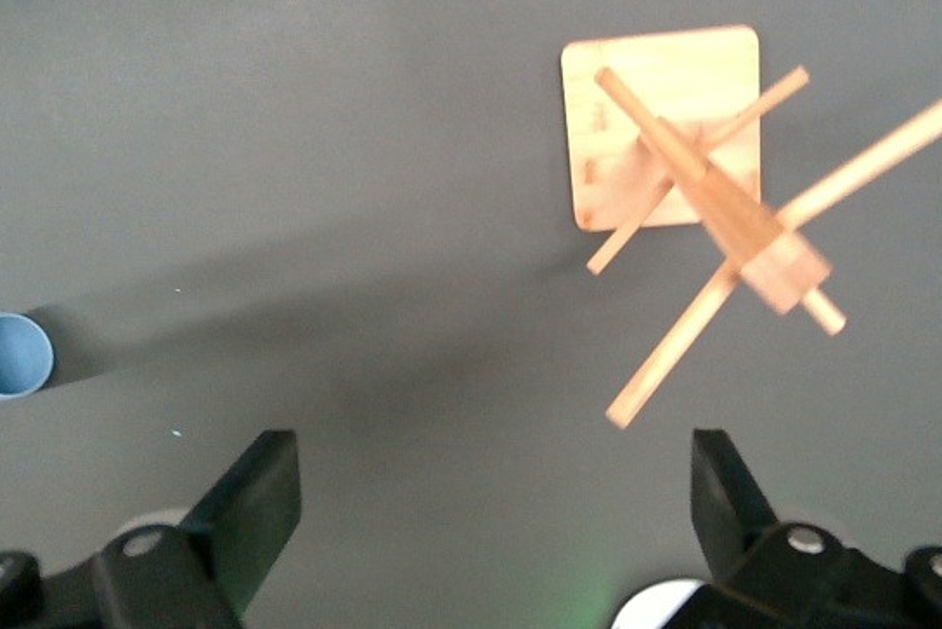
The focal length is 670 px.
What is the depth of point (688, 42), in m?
0.551
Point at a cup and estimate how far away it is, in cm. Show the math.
Pixel: (11, 356)
Opposite edges: (10, 314), (10, 397)
Span in pixels = 397 - 314 = 83 px
True span: about 7.8 cm
Depth = focal length * true span / span in pixels = 670 * 7.8 / 83 = 63.0 cm
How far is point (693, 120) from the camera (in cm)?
56.5
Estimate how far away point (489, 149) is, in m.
0.587
